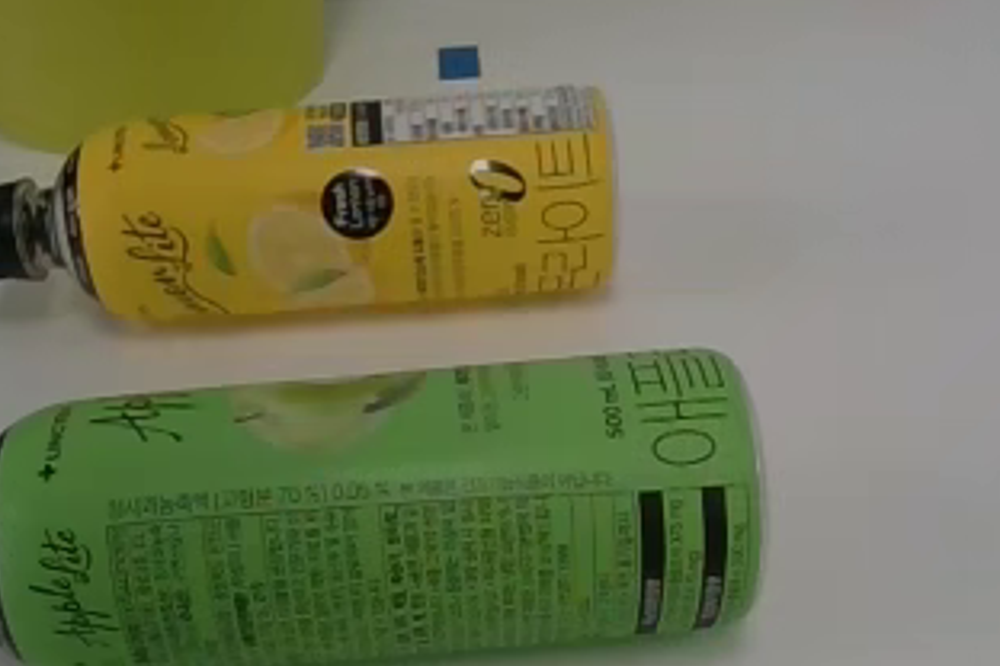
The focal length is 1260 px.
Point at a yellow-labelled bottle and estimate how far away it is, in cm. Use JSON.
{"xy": [334, 212], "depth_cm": 37.1}
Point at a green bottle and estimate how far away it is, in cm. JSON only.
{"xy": [370, 513], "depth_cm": 25.4}
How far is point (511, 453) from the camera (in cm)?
25.6
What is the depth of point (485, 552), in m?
0.255
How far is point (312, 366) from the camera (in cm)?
38.9
